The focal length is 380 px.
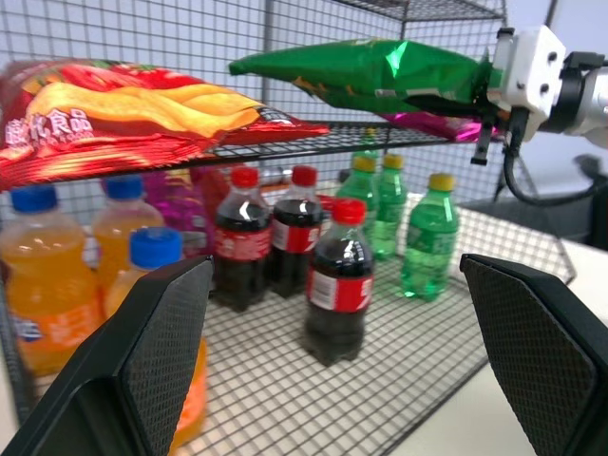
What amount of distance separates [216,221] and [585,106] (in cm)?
32.3

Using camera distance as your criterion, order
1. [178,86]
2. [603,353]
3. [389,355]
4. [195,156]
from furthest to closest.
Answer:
[389,355], [178,86], [195,156], [603,353]

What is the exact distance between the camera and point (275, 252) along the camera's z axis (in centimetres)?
42.0

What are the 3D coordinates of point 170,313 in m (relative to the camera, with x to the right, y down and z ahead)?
(-0.027, 0.016, 0.074)

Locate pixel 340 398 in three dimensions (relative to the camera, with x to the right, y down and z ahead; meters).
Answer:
(0.031, 0.142, 0.314)

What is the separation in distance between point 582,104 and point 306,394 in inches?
12.14

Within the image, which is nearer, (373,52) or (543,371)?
(543,371)

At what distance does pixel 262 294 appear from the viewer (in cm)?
41.5

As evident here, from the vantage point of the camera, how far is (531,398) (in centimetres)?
7.2

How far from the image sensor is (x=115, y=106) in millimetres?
156

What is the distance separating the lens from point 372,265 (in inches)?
12.83

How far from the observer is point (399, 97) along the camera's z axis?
0.284m

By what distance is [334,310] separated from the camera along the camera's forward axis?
321 mm

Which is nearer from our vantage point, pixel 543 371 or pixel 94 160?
pixel 543 371

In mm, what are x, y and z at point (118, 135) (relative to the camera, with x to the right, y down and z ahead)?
(-72, -37, 144)

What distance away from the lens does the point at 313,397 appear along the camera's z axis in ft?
1.025

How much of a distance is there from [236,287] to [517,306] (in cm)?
33.4

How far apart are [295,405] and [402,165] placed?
34.7 cm

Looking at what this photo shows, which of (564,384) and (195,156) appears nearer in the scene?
(564,384)

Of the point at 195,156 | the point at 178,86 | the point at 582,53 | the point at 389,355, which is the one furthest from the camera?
the point at 389,355

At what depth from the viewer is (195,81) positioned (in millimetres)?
204

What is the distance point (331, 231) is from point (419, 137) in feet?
0.415

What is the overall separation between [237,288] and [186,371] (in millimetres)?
311
